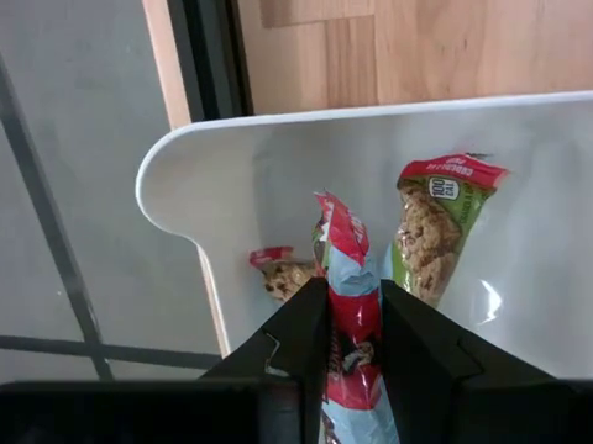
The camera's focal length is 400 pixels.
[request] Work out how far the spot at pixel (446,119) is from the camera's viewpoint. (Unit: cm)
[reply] 14.6 cm
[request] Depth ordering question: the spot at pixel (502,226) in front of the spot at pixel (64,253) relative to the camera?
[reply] Yes
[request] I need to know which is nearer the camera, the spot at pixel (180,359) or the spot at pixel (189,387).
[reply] The spot at pixel (189,387)
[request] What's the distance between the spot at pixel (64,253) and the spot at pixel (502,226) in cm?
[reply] 151.0 cm
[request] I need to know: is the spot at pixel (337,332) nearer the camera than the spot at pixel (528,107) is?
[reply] Yes
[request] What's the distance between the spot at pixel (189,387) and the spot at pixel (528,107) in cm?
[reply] 14.9 cm
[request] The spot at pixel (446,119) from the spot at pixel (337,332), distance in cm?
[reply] 9.6 cm
